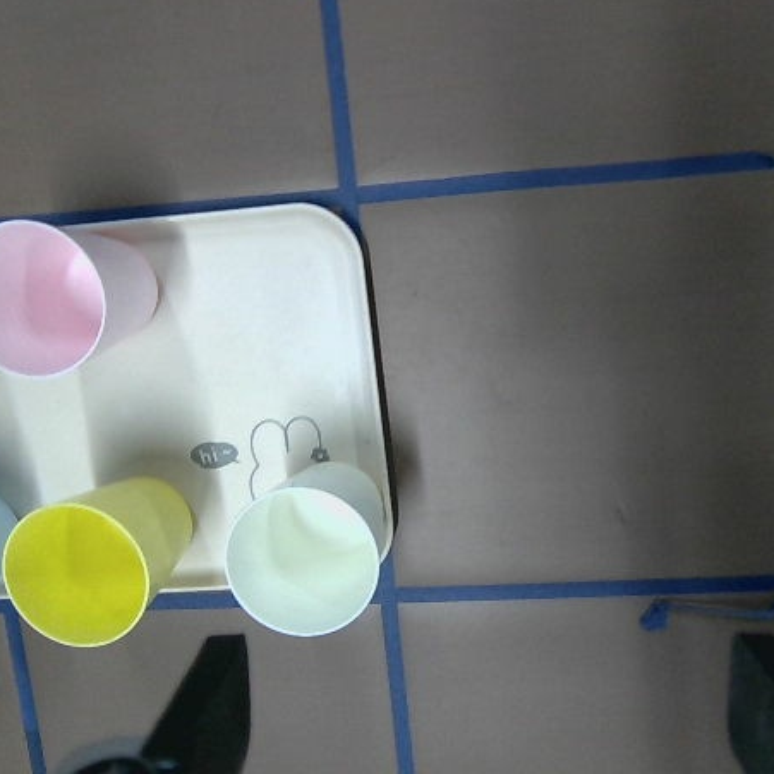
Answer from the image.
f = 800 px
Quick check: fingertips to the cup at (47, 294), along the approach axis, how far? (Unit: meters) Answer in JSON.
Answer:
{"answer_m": 0.28}
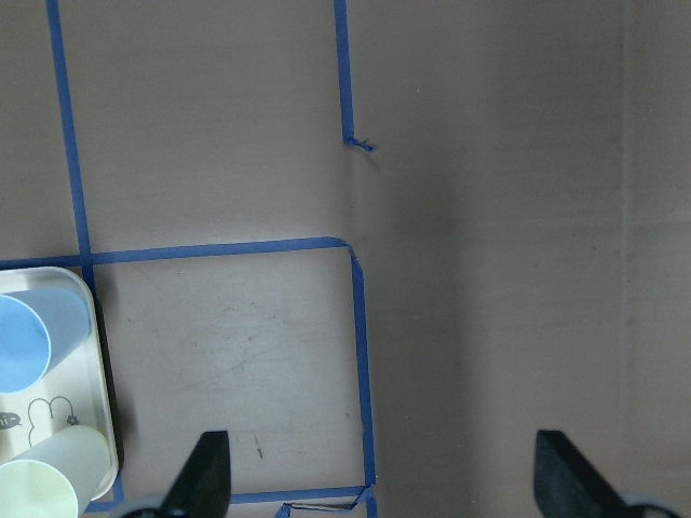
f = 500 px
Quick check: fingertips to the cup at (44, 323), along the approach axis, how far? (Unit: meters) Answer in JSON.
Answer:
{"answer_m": 0.21}
